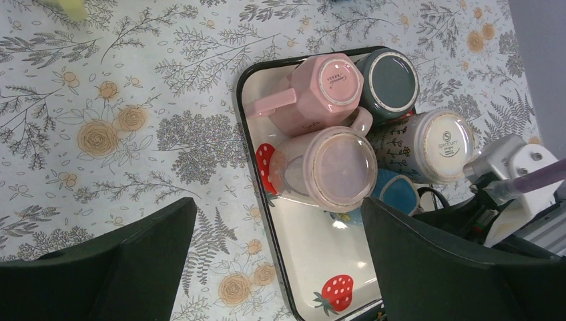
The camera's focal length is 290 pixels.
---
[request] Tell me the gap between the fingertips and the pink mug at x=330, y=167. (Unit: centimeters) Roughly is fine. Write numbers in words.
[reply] thirteen centimetres
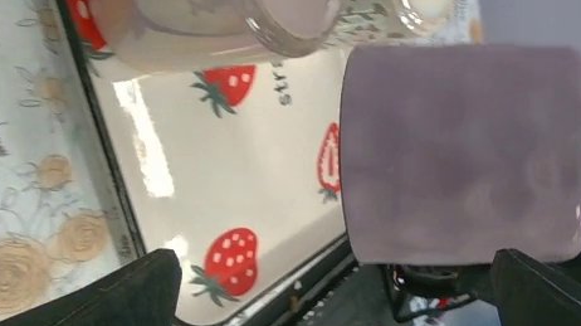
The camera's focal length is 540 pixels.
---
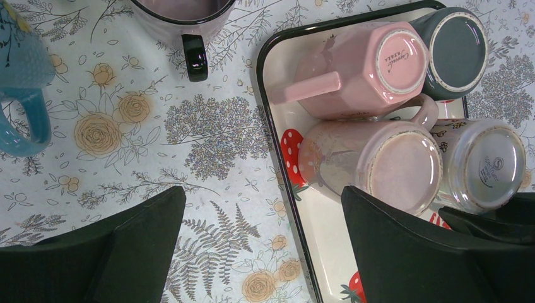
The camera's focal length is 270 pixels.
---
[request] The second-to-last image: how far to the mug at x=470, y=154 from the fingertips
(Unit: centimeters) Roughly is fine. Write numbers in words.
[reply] six centimetres
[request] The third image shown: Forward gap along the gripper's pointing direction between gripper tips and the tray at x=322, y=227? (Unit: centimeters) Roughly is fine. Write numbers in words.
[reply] six centimetres
